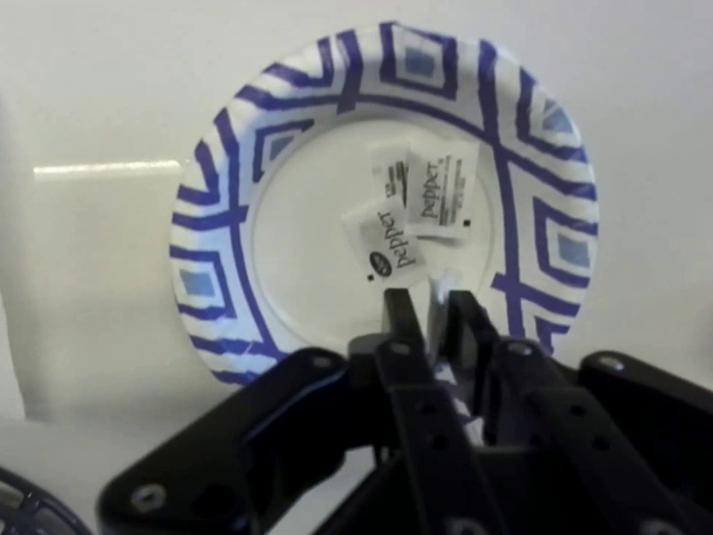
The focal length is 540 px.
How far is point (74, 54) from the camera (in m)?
0.189
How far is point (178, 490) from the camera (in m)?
0.084
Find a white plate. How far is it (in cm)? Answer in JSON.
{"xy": [392, 80], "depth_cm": 18.0}
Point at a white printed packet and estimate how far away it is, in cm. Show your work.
Pixel: (385, 246)
Endpoints: (355, 258), (411, 234)
Apparent size = sqrt((411 - 355)**2 + (258 - 234)**2) = 61 px
Actual size ~ 2.4 cm
Distance from the camera = focal length * actual size / apparent size = 540 * 2.4 / 61 = 21.2 cm
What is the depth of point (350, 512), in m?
0.082
